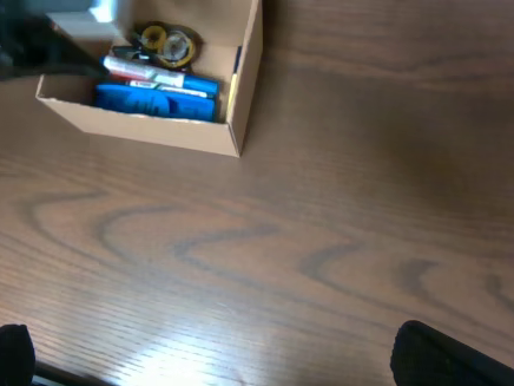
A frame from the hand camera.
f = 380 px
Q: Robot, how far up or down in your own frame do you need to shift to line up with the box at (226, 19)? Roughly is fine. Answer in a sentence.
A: In the end effector frame, the vertical misalignment between the approach axis and the box at (226, 19) is 9 cm up.
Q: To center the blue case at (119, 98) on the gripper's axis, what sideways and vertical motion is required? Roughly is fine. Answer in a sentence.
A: The gripper is lined up with the blue case once it moves 10 cm to the left and 1 cm up.
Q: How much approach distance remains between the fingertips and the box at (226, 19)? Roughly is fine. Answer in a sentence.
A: The fingertips would draw level with the box at (226, 19) after a forward move of 38 cm.
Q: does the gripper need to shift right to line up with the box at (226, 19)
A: yes
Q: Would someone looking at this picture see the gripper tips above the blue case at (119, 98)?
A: No.
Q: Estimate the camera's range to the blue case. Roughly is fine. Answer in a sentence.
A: Along the camera's viewing axis, the blue case is 43 cm out.
